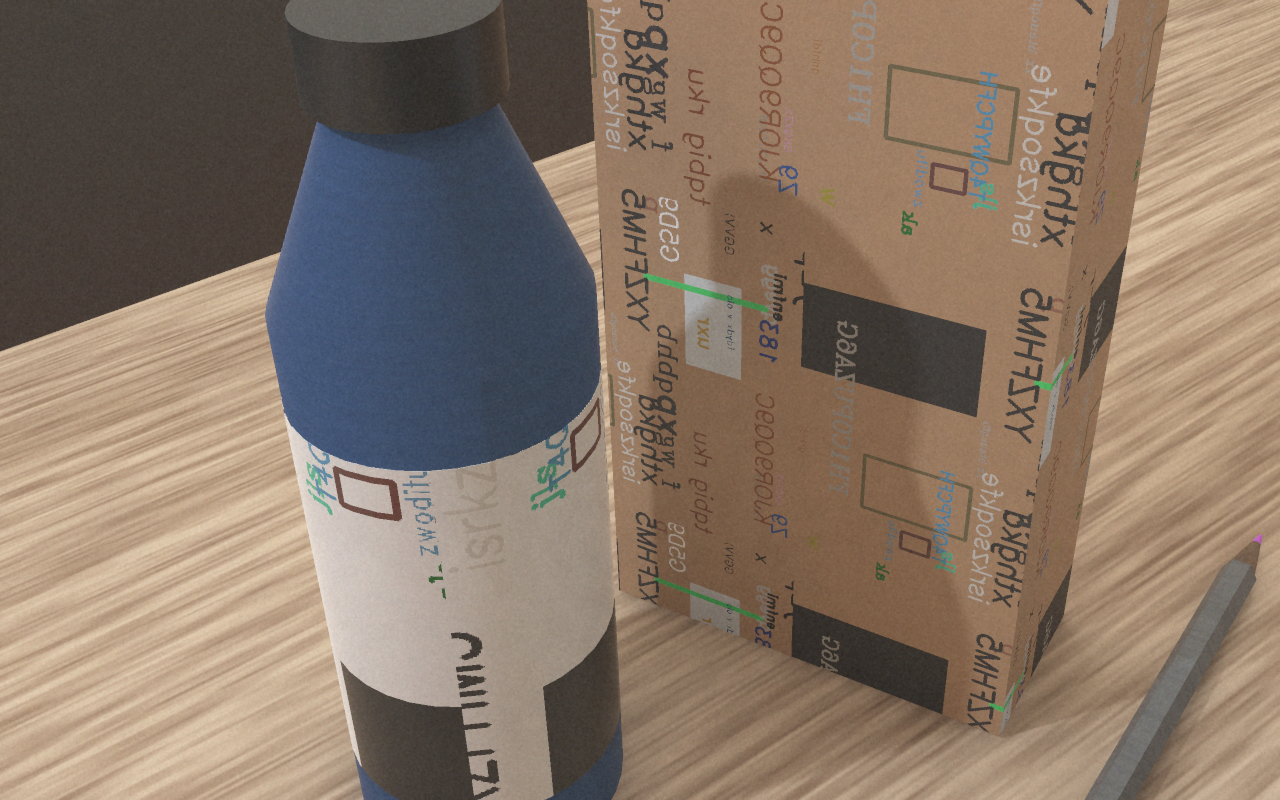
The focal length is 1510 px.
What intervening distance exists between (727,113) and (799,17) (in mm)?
23

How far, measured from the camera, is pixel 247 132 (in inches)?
22.08

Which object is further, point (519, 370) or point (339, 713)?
point (339, 713)

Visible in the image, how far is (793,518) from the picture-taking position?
297mm

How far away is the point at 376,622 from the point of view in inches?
9.66

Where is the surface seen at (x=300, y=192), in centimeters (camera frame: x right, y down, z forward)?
(-5.0, -3.0, 22.1)

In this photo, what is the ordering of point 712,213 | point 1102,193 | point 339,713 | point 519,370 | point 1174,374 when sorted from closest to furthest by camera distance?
point 519,370, point 1102,193, point 712,213, point 339,713, point 1174,374

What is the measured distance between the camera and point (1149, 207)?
0.476 meters

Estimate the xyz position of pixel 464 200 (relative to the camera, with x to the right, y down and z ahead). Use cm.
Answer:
(-2.5, -2.8, 21.2)

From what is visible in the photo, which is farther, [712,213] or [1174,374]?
[1174,374]

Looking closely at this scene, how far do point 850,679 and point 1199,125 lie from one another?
30.1 cm

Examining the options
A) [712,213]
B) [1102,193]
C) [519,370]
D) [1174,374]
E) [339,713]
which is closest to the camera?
[519,370]

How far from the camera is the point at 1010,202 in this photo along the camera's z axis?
0.777 ft

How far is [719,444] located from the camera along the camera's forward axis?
0.975 feet

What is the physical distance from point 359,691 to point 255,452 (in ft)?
0.455

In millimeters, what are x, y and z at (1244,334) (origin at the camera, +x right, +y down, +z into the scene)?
(166, -18, 415)

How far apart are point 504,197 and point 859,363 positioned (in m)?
0.082

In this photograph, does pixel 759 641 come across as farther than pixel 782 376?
Yes

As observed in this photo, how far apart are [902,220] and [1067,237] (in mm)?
27

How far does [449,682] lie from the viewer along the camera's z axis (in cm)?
24.9

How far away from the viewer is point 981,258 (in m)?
0.245

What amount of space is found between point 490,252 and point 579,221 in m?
0.269

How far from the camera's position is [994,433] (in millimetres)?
261
